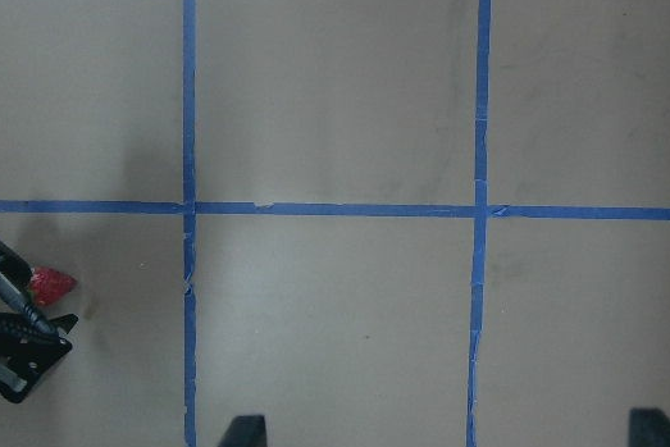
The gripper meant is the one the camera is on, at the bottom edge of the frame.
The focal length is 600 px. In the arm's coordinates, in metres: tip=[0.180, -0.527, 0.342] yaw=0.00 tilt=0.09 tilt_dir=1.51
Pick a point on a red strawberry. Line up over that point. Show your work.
Red strawberry: pixel (48, 286)
Where the gripper would land: (416, 276)
Offset right in the picture ≈ -0.297 m
Offset up in the picture ≈ 0.003 m
Picture right, in the arm's axes = (cos(yaw), sin(yaw)) = (cos(0.00), sin(0.00)) = (1.000, 0.000)
Picture up, in the arm's axes = (-sin(yaw), cos(yaw)) = (0.000, 1.000)
Move = offset right × picture right + offset up × picture up = -0.297 × (1.000, 0.000) + 0.003 × (0.000, 1.000) = (-0.297, 0.003) m
Target = tip + move = (0.180, -0.527) + (-0.297, 0.003) = (-0.117, -0.524) m
Distance to move = √((-0.297)² + 0.003²) = 0.297 m
Lined up before the move (within 0.02 m)? 0.297 ≥ 0.02, so no
